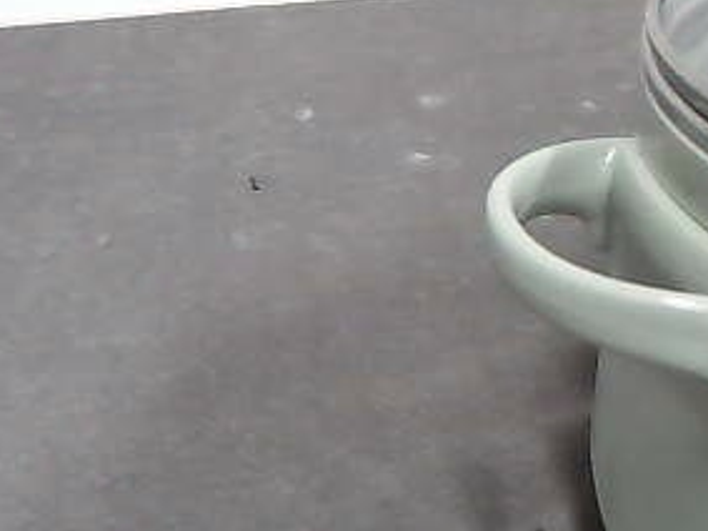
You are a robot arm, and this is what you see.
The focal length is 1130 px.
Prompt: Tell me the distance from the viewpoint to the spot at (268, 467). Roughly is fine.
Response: It's roughly 13 inches from the lens.

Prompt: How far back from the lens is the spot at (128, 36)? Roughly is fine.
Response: The camera is 28 inches from the spot at (128, 36).

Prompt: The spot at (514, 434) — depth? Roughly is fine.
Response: Estimated at 13 inches.

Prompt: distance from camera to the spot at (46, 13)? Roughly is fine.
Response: Looks like 29 inches.

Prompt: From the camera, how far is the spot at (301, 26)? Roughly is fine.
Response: Estimated at 28 inches.

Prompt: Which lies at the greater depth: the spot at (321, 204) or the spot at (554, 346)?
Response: The spot at (321, 204) is deeper.

